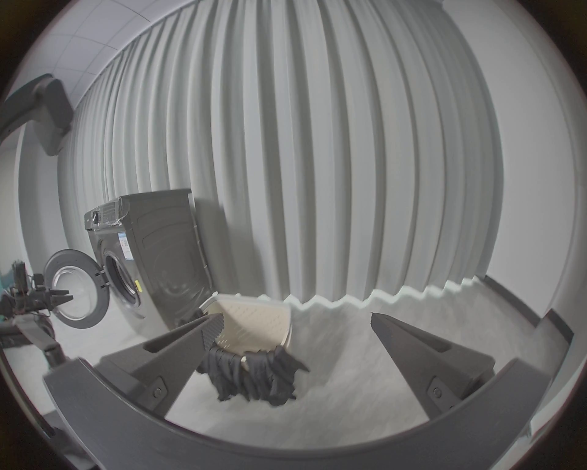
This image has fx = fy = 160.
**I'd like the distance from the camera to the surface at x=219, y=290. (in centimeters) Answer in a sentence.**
Its depth is about 105.3 cm.

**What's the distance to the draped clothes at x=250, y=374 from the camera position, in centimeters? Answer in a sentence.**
It's about 36.4 cm away.

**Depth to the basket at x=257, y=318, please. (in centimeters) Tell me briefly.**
Approximately 65.7 cm.

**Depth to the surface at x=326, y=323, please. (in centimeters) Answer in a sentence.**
It's about 88.8 cm away.

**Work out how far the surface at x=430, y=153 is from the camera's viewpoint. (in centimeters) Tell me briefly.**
Somewhere near 65.1 cm.

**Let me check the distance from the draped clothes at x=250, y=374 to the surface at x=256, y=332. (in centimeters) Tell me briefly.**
Roughly 33.9 cm.

